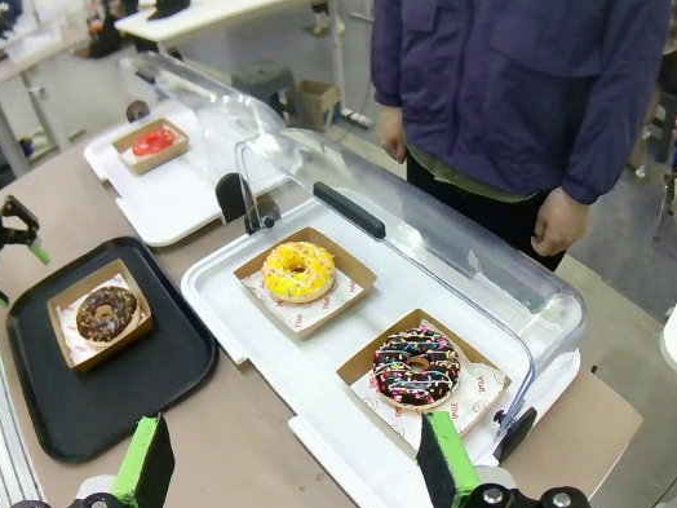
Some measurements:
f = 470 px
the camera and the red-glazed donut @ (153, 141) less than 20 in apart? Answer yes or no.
No.

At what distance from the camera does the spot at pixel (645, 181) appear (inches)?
83.8 in from the camera.

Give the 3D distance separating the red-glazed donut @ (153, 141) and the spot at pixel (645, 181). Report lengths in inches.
Approximately 93.8 in.

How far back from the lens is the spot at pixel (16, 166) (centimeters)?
190.9 cm.

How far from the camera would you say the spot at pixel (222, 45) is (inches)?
Looks like 136.1 in.

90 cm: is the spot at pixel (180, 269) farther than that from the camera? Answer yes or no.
No.

